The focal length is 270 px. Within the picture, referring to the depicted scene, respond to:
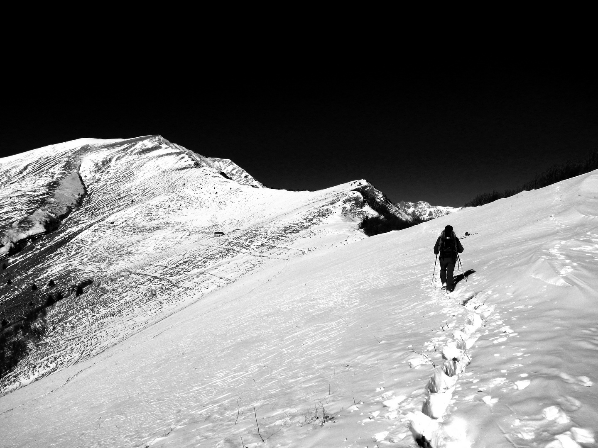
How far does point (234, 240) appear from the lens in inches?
1652

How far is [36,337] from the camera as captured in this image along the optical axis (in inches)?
1086

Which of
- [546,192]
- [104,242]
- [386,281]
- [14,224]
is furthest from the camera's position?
[14,224]

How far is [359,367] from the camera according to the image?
621 centimetres

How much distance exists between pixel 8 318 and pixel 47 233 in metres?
29.4

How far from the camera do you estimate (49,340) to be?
26.8m

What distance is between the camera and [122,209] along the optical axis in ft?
189

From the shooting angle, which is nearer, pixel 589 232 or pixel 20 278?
pixel 589 232

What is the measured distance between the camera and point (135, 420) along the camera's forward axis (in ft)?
27.3

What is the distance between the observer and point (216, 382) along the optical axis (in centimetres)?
923

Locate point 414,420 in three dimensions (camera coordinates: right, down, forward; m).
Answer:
(1.64, 2.79, 3.88)

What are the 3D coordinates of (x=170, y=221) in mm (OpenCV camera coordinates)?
(-23932, -425, 50750)

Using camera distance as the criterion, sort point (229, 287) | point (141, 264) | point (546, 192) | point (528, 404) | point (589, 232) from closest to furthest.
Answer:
point (528, 404)
point (589, 232)
point (546, 192)
point (229, 287)
point (141, 264)

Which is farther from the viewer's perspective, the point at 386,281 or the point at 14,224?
the point at 14,224

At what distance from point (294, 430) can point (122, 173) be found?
90.3 meters

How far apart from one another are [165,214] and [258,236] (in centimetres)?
2293

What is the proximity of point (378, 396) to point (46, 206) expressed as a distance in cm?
7946

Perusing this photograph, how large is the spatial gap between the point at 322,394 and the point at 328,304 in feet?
26.6

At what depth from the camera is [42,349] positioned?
25922 millimetres

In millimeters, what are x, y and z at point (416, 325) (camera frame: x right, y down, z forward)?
(3223, 2768, 7461)

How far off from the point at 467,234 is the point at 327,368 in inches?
607

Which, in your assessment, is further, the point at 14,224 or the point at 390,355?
the point at 14,224

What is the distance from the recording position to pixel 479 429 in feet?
10.9
